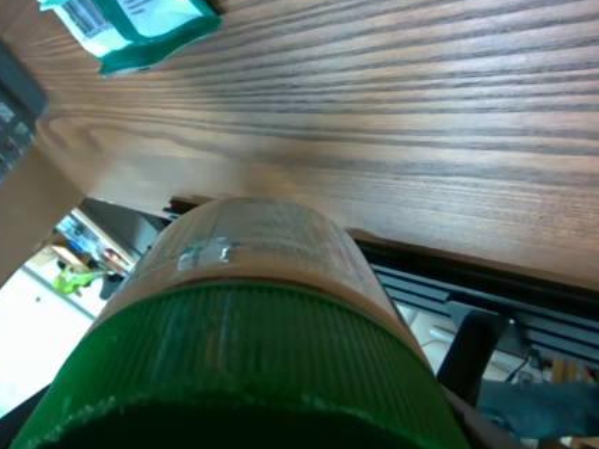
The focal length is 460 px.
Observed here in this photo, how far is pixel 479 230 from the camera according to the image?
0.931ft

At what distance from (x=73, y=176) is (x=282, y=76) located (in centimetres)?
67.8

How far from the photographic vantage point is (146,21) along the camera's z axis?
0.268m

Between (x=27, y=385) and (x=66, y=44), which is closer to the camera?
(x=66, y=44)

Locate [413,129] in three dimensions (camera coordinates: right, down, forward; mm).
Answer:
(58, -49, 243)

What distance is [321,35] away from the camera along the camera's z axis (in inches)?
8.78

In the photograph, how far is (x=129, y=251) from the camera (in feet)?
6.734

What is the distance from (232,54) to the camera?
0.884ft

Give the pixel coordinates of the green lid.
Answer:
(225, 386)

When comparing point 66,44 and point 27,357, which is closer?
point 66,44

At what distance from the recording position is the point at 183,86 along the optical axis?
0.332 m

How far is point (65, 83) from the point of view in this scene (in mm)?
455

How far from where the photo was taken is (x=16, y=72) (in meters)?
0.488

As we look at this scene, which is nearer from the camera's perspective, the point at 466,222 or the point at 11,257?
the point at 466,222

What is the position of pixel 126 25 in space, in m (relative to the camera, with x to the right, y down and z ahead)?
(-0.110, -0.127, 0.279)

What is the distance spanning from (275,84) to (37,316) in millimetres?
2541

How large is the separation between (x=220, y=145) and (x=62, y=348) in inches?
100.39

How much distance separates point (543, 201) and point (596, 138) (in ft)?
0.160
